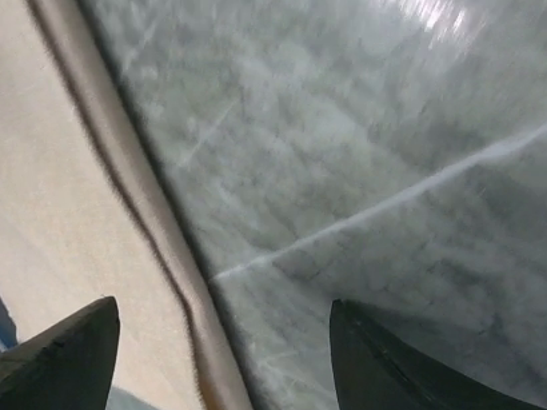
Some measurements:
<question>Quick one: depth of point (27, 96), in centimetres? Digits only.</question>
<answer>20.4</answer>
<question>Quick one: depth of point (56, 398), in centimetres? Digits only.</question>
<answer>9.6</answer>
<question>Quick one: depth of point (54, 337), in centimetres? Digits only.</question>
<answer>10.7</answer>
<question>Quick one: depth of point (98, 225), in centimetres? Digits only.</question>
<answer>21.1</answer>
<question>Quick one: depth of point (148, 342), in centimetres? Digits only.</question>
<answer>22.8</answer>
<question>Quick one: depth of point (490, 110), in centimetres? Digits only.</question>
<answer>10.3</answer>
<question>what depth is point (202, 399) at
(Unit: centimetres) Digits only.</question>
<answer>20.7</answer>
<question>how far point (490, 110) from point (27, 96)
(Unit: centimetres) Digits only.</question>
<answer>17.3</answer>
